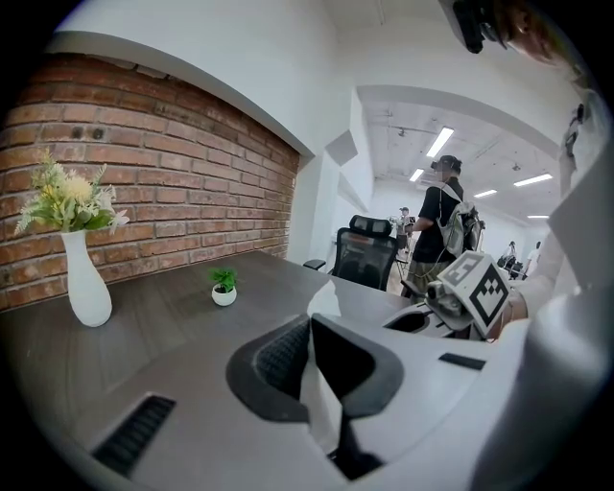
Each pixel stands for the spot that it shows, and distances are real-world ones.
Straight-line distance, the point at [269, 122] to the point at [237, 180]: 323 mm.
Straight-line distance, the point at [320, 130] to the point at [320, 151]: 160 mm.
Straight-line distance, the point at [418, 158] to the point at [236, 203]: 4863 mm.
The point at [418, 158] appears at a camera distance of 3113 mm.
The distance between the lens and the point at [269, 122] is 549 mm.
